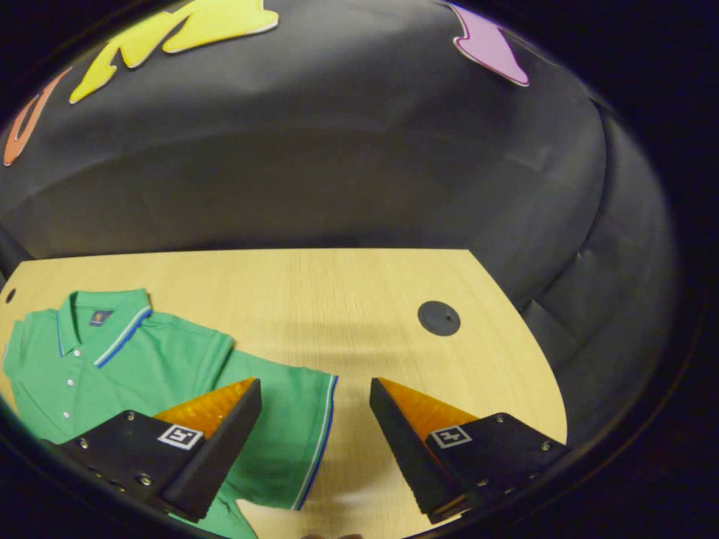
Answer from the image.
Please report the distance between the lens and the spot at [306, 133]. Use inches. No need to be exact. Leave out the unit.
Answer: 9
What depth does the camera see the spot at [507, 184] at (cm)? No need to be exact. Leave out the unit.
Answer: 31
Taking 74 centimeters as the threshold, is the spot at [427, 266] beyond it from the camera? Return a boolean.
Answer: False
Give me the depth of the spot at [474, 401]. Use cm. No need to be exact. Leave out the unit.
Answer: 19
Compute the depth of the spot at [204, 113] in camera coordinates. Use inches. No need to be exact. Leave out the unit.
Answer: 7
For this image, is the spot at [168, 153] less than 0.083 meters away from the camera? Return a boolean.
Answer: False
